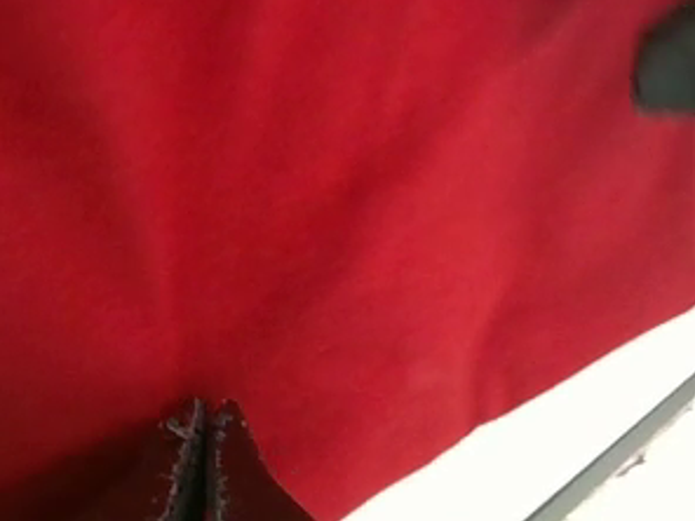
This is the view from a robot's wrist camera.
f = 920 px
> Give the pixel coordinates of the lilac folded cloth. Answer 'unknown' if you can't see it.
unknown
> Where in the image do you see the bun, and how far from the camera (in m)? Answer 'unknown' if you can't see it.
unknown
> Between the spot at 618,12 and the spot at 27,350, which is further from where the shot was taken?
spot at 618,12
